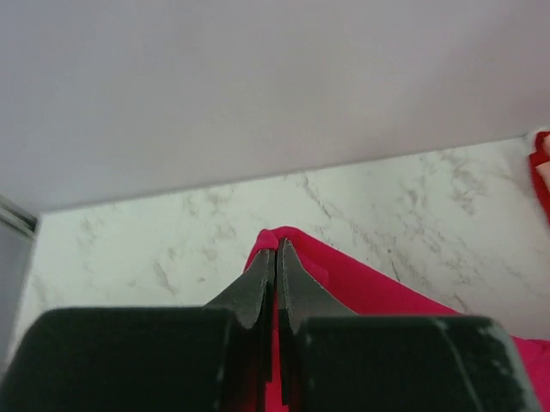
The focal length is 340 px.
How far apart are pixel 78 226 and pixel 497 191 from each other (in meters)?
0.734

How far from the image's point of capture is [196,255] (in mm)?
552

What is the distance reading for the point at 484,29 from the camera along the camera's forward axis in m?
0.412

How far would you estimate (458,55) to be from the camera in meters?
0.439

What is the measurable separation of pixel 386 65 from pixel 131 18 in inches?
12.13

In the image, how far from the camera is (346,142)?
56.1cm

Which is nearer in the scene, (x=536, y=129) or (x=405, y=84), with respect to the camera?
(x=405, y=84)

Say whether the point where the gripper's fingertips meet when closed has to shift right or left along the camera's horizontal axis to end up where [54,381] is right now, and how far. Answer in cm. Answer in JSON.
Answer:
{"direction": "left", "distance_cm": 1.9}

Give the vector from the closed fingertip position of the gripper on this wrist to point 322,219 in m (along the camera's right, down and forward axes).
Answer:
(0.074, 0.001, 0.418)

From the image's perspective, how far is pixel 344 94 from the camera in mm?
472

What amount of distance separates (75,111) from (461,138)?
2.009 ft

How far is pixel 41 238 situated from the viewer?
0.592 m

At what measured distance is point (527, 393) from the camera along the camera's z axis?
0.096 ft

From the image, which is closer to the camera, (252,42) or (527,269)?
(252,42)

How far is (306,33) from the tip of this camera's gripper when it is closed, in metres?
0.324

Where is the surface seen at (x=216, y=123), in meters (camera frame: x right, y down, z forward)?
(-0.092, -0.122, 0.486)

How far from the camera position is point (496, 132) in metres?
0.590

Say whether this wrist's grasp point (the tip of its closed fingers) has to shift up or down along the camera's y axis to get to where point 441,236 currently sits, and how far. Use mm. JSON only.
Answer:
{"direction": "down", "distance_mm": 28}

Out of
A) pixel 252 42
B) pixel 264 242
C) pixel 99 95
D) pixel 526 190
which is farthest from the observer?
pixel 526 190

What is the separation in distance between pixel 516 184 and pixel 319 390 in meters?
0.676

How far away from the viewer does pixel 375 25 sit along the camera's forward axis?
0.388 m

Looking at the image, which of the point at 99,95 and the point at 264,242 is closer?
the point at 264,242

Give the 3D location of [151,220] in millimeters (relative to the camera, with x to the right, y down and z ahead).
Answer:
(-226, 22, 593)

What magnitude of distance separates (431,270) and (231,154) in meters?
0.362

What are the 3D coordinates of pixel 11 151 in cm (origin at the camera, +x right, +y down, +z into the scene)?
(-38.5, -8.1, 47.8)

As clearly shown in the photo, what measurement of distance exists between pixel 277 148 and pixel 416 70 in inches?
9.09

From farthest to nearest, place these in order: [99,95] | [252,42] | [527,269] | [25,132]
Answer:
[527,269], [25,132], [99,95], [252,42]
